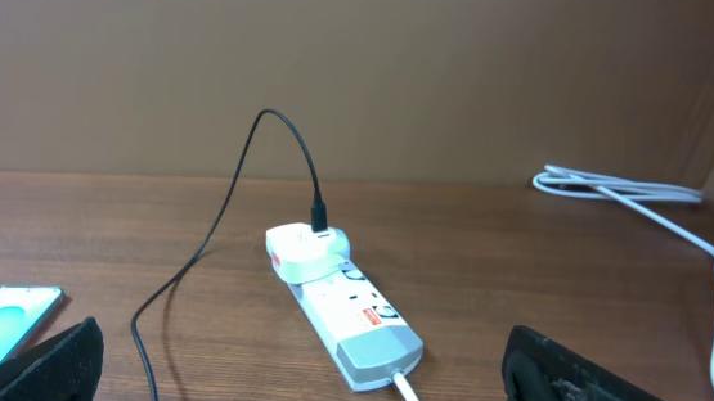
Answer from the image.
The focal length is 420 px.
Cropping away the half of the image without the phone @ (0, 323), which half would be kept, right or left?
(A) left (B) right

A

For a vector drawn from the phone to the power strip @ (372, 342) in image coordinates, does its horizontal component point left or right?
(A) right (B) left

A

